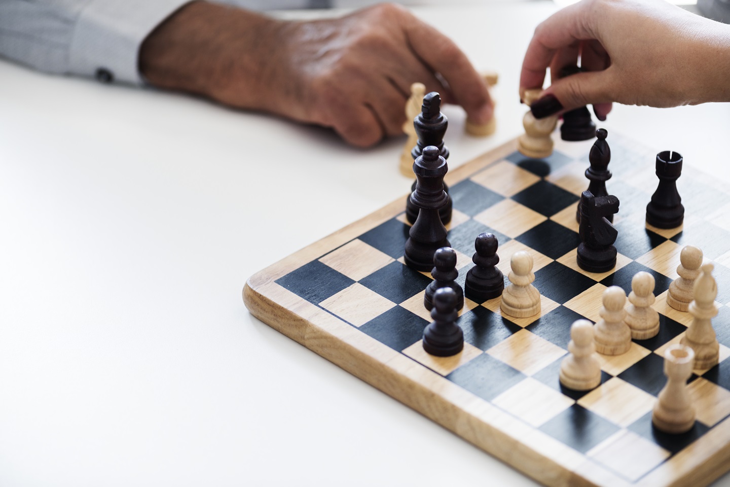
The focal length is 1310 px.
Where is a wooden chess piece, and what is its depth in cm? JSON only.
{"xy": [429, 211], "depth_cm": 68.0}
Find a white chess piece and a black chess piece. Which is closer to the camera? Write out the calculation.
White chess piece: at (703, 321), depth ≈ 60.4 cm
Black chess piece: at (426, 138), depth ≈ 70.3 cm
Compare the depths: 60.4 < 70.3
Answer: white chess piece
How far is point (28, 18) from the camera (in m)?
0.904
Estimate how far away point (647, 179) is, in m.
0.762
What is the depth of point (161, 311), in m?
0.674
